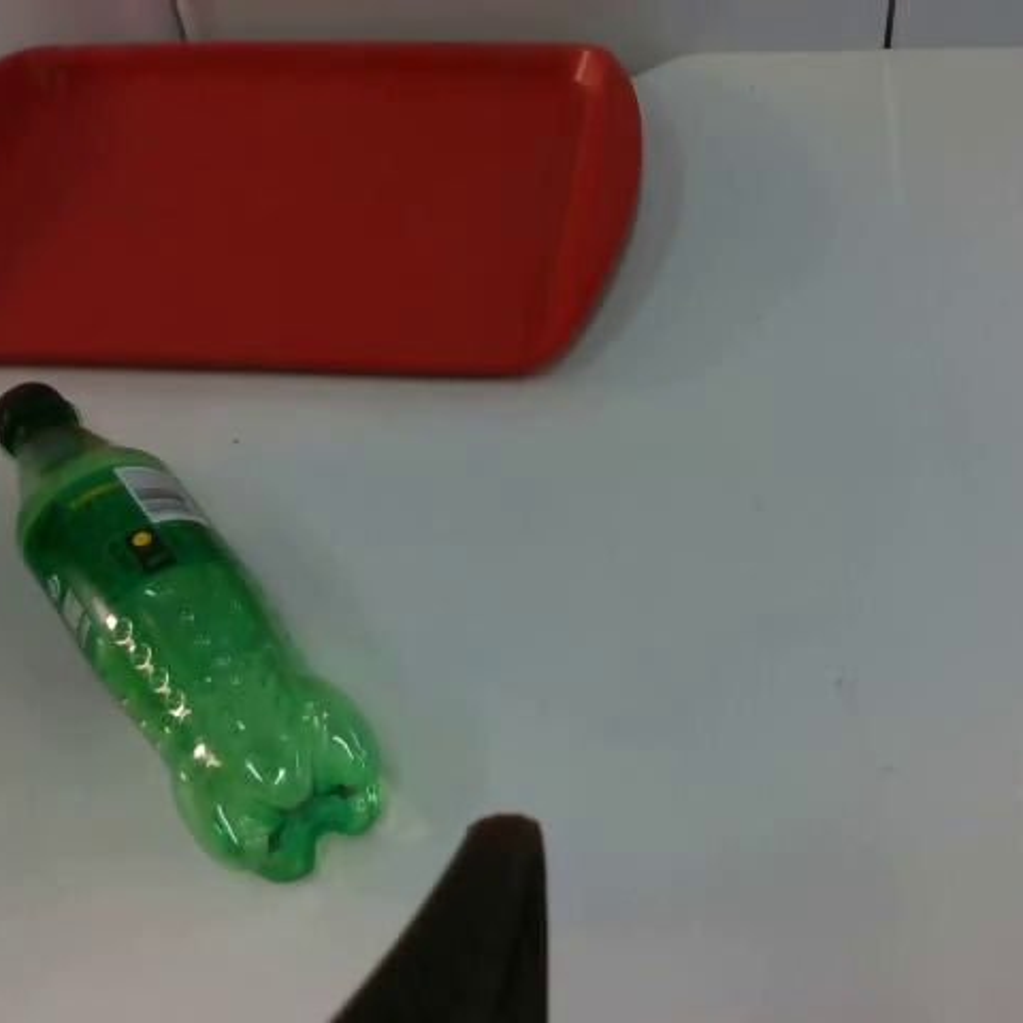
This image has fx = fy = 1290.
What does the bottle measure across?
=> approximately 57 mm
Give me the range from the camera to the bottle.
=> approximately 402 mm
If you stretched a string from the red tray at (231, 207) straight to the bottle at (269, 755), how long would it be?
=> approximately 359 mm
